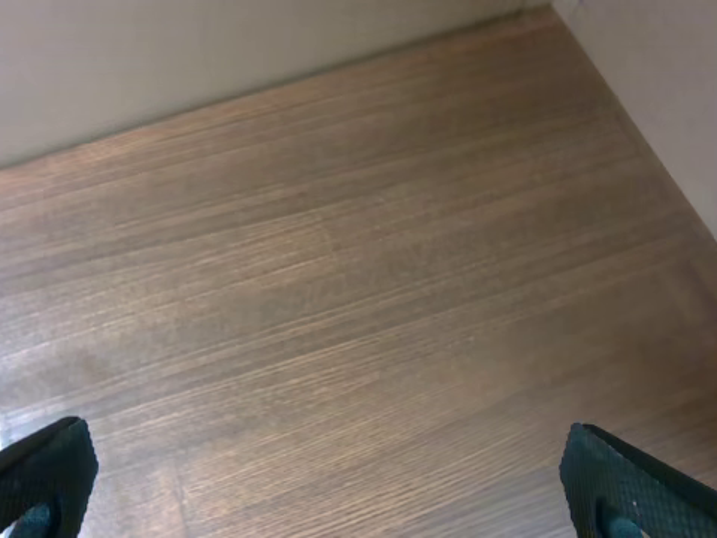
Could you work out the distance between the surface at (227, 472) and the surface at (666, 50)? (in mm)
499 mm.
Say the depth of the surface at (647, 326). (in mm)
412 mm.
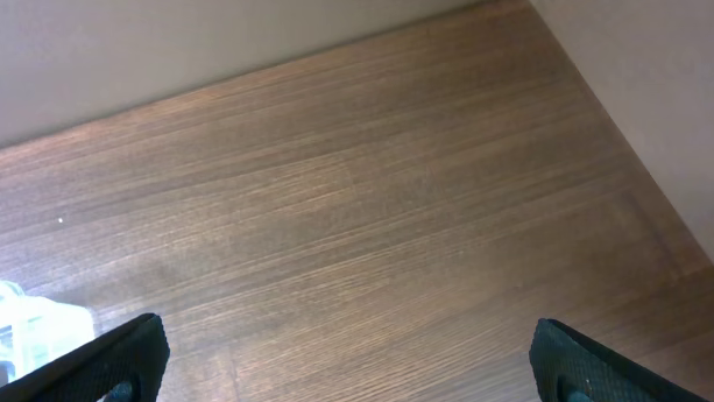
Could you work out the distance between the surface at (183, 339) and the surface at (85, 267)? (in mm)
126 mm.
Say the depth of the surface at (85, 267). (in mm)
367 mm.
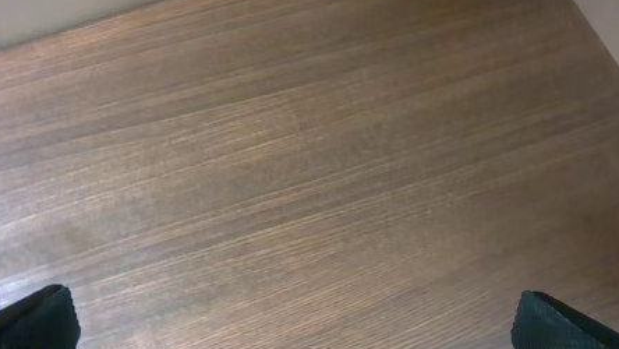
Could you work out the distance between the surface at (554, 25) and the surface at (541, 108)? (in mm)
97 mm.
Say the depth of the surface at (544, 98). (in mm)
432 mm.
